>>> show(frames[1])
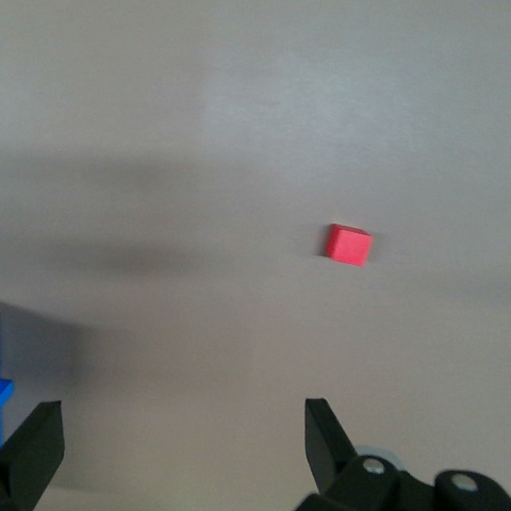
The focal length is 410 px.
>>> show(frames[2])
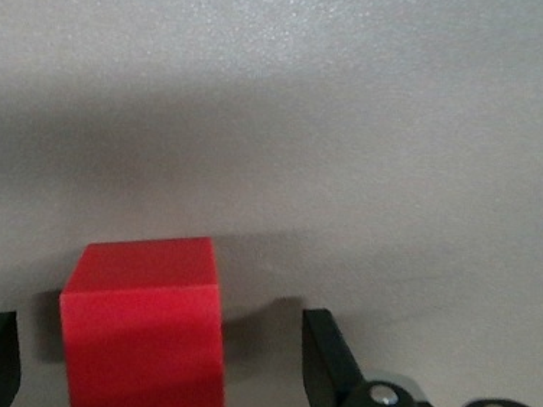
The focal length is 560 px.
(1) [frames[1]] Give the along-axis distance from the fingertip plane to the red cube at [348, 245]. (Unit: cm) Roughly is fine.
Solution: 28 cm.
